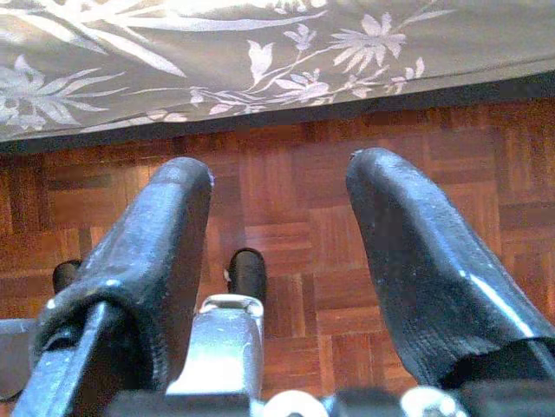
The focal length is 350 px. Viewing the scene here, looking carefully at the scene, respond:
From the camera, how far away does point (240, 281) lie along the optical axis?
0.66 metres

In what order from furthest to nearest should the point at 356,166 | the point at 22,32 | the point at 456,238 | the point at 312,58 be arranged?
the point at 312,58 → the point at 22,32 → the point at 356,166 → the point at 456,238

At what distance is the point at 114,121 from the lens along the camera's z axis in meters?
0.47

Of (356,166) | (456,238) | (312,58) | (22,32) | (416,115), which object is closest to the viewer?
(456,238)

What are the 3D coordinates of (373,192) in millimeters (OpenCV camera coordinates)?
(23, -3, 83)

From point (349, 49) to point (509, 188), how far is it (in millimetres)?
531

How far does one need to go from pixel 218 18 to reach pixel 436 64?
0.28m

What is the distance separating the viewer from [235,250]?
2.308 ft

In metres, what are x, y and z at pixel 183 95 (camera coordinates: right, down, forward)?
(-0.116, -0.136, 0.428)

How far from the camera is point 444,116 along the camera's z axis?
2.289 ft

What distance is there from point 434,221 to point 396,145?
68.3cm

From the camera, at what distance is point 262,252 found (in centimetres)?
70.4

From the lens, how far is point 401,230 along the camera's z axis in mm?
69

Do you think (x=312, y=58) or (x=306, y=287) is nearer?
(x=312, y=58)

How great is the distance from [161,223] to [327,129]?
664mm

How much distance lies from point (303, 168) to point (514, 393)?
2.157 feet

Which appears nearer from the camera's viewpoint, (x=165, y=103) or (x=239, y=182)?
(x=165, y=103)

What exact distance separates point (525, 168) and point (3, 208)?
3.489 feet

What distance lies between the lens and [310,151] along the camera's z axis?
699mm

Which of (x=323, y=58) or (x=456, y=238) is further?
(x=323, y=58)

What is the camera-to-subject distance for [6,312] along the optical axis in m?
0.70

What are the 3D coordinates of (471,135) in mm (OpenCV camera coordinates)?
(395, -143, 701)

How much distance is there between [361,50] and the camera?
38.9 centimetres
